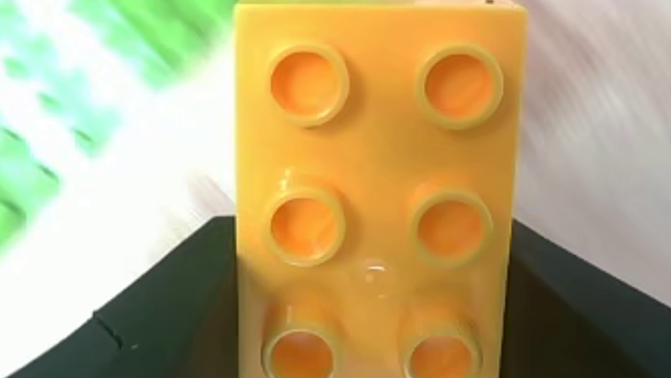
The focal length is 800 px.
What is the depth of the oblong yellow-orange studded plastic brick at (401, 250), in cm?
9.4
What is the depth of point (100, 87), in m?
0.258
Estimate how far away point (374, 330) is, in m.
0.096
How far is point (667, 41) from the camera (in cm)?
25.7
